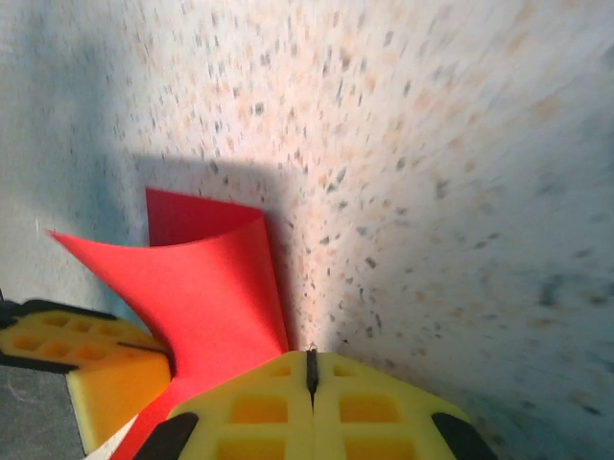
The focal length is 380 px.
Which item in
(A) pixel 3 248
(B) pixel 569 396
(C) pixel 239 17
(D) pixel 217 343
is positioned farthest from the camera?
(A) pixel 3 248

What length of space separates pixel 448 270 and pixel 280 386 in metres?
0.040

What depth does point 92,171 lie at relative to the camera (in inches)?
8.01

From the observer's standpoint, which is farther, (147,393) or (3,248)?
(3,248)

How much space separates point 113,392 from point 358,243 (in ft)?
0.382

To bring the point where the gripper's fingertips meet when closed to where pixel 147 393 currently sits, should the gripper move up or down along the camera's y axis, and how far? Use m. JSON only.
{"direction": "down", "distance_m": 0.031}

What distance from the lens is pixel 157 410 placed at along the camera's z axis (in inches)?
6.83

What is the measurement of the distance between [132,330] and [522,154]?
169 millimetres

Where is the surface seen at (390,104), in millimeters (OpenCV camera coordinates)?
(17, -26, 76)

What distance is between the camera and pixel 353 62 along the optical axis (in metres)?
0.081

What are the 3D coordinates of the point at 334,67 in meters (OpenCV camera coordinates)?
(0.006, -0.038, 0.085)

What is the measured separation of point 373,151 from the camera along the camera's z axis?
0.081 meters

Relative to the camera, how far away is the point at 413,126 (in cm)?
7.4

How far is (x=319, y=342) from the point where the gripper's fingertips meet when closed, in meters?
0.009

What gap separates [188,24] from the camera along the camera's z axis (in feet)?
0.399

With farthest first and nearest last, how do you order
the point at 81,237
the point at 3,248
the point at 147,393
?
the point at 3,248 > the point at 81,237 > the point at 147,393

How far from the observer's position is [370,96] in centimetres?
7.9

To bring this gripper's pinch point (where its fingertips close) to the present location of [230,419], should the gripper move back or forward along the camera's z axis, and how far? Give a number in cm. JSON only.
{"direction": "back", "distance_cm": 2.8}

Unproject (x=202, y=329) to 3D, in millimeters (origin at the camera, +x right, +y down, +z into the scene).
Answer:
(-36, 32, 128)

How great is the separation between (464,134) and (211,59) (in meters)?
0.084

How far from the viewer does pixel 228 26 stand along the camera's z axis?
0.108 meters

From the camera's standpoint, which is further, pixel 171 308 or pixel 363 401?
pixel 171 308

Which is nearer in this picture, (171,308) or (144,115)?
(171,308)

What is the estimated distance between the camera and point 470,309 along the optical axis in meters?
0.071

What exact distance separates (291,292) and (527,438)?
0.062m

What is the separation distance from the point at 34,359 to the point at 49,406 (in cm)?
1.7

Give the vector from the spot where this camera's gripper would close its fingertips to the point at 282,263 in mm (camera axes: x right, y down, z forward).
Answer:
(-9, -26, 14)
